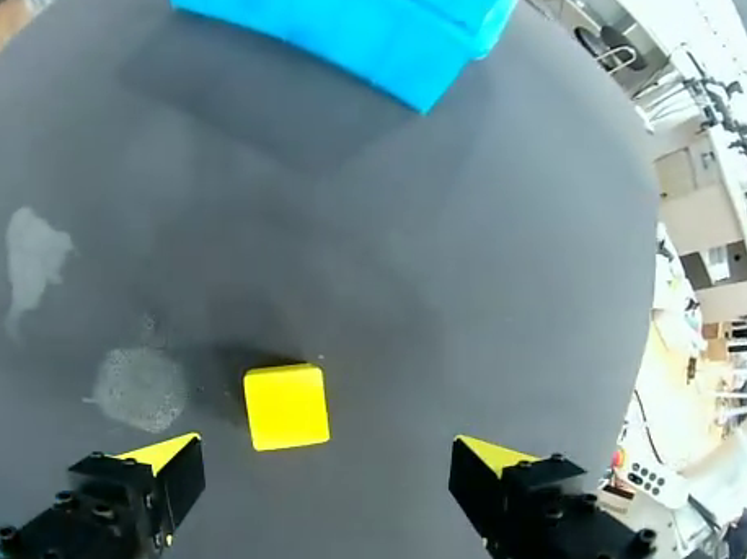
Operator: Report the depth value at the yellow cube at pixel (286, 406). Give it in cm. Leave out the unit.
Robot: 12.6
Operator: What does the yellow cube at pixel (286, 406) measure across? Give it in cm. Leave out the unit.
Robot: 2.9
